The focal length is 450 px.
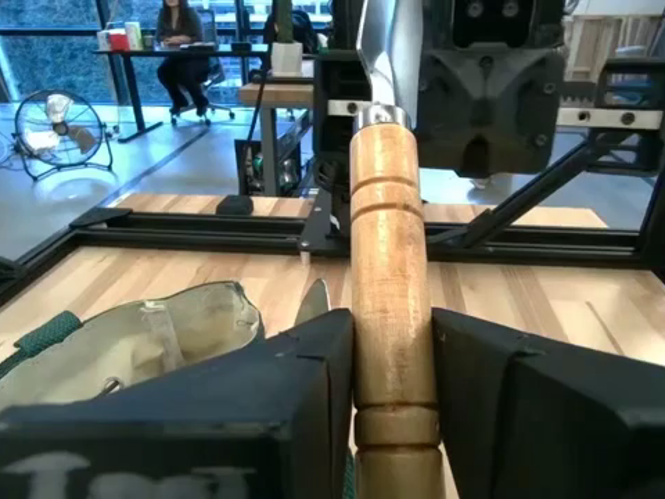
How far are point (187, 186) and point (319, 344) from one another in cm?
331.9

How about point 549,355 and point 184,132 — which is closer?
point 549,355

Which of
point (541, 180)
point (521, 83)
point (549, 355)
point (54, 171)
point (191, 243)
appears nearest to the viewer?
point (549, 355)

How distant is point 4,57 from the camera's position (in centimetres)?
451.3

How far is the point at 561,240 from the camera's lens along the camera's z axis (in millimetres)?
555

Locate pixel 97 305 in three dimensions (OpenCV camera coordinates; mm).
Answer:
(-248, 59, 477)

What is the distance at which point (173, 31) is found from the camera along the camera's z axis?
3.740m

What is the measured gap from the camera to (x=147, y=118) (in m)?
4.436

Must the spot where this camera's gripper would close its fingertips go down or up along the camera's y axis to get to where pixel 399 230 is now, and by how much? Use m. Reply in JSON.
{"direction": "up", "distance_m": 0.024}

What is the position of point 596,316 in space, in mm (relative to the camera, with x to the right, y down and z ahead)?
(266, 68, 441)

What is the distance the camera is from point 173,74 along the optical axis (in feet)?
13.485

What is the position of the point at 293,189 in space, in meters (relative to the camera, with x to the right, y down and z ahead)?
(-0.206, -0.316, 2.368)

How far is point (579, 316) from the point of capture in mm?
442

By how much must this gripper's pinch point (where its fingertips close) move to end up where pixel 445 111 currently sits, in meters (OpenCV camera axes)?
(0.044, -0.089, 0.114)

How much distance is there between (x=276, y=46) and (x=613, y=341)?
1851 millimetres

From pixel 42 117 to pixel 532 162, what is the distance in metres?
4.052

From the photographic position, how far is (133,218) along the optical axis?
2.079ft

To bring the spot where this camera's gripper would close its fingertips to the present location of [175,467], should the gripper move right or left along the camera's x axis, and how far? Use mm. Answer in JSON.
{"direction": "left", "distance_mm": 25}

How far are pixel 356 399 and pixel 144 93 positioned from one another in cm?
488.3

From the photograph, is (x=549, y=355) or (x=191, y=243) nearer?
(x=549, y=355)

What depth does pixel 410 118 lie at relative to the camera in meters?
0.112

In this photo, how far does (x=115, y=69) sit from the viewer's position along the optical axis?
4.261 m

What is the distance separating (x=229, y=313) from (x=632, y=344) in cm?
37.5

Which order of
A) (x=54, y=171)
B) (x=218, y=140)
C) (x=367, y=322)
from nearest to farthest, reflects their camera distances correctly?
(x=367, y=322), (x=54, y=171), (x=218, y=140)

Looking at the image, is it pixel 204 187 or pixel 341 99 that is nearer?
pixel 341 99

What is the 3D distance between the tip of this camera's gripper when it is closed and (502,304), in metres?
0.393

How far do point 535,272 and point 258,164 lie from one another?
206.0 centimetres
